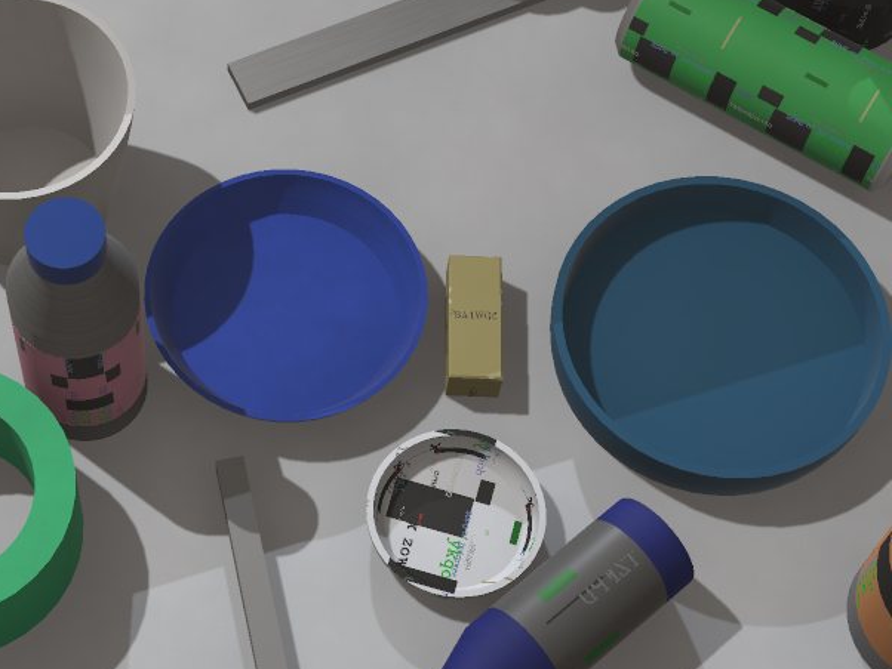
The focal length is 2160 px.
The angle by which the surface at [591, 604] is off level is 17 deg.
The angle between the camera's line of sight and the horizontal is 63 deg.
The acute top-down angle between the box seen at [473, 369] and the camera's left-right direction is 90 deg.
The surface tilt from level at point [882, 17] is 90 deg.
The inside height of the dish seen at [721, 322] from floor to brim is 0.8 in.
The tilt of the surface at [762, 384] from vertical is 90 deg.
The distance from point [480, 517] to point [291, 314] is 4.8 in.
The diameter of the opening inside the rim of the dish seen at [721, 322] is 5.3 in.
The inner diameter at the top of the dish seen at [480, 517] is 2.6 in.
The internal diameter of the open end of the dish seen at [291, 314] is 4.5 in.
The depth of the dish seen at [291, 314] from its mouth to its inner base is 0.8 in.
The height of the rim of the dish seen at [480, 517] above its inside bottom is 0.4 in.
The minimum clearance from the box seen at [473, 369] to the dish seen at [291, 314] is 0.4 in.
